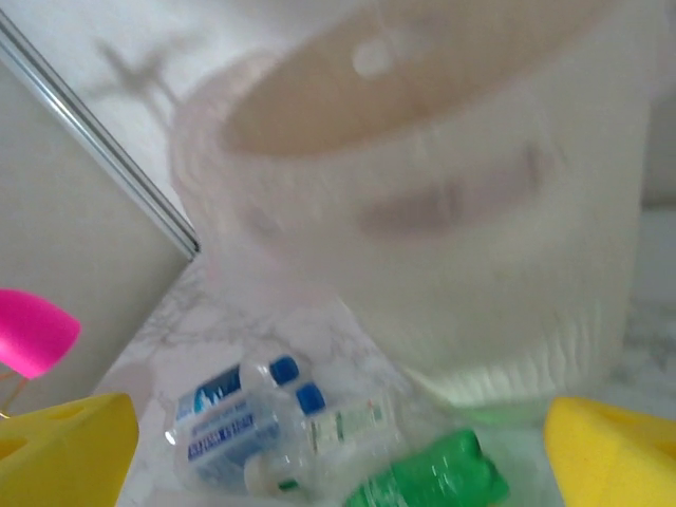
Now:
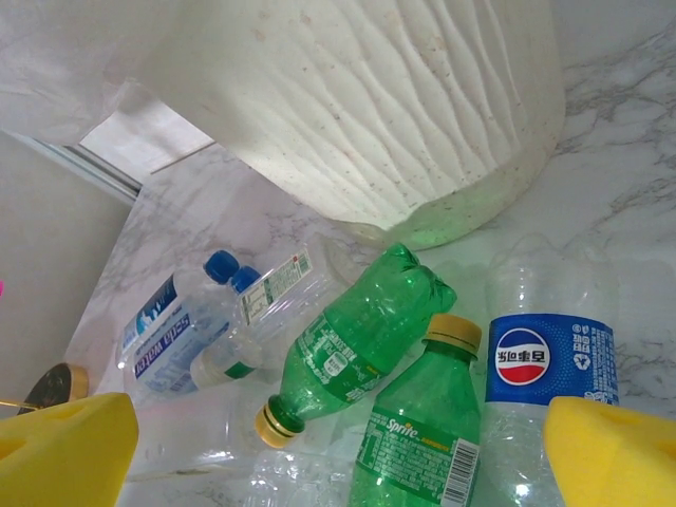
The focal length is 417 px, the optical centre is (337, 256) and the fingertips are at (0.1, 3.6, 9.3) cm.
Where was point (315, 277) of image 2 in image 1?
[387, 432]
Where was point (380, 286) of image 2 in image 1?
[447, 463]
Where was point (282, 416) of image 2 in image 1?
out of view
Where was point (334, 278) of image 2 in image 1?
[404, 438]
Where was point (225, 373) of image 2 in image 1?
[279, 486]
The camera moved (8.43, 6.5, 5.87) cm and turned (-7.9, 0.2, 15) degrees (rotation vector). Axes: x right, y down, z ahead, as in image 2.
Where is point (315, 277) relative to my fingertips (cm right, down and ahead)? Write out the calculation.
Same point in image 1: (387, 432)
Lens distortion: small
Without the rotation = (387, 432) rotated by (7.9, -0.2, -15) degrees = (418, 351)
Shift in x = 418 − 315 = 103 px
Pixels from centre = 418 − 337 = 81 px
Depth = (focal length × move right − pixels from centre × move ahead) ÷ shift = (417 × 8.43 − 81 × 5.87) ÷ 103 = (3515.31 − 475.47) ÷ 103 = 3039.84 ÷ 103 = 29.5 cm
Right of the camera = (x − centre x) × depth ÷ focal length = (315 − 337) × 29.5 ÷ 417 = -1.6 cm
Down from the camera = (y − centre y) × depth ÷ focal length = (277 − 256) × 29.5 ÷ 417 = 1.5 cm
Offset = (right, down, depth) − fingertips = (-1.6, 1.5, 29.5) − (0.1, 3.6, 9.3) = (-1.7, -2.1, 20.2) cm
Is that point where the fingertips would close? no
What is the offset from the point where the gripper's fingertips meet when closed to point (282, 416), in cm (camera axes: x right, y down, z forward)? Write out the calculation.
Same point in image 1: out of view, so can't triangulate
Depth ≈ 28.0 cm
Right of the camera = (x − centre x) × depth ÷ focal length = (282 − 337) × 28.0 ÷ 417 = -3.7 cm
Down from the camera = (y − centre y) × depth ÷ focal length = (416 − 256) × 28.0 ÷ 417 = 10.7 cm
Offset = (right, down, depth) − fingertips = (-3.7, 10.7, 28.0) − (0.1, 3.6, 9.3) = (-3.8, 7.1, 18.7) cm
Is that point where the fingertips would close? no
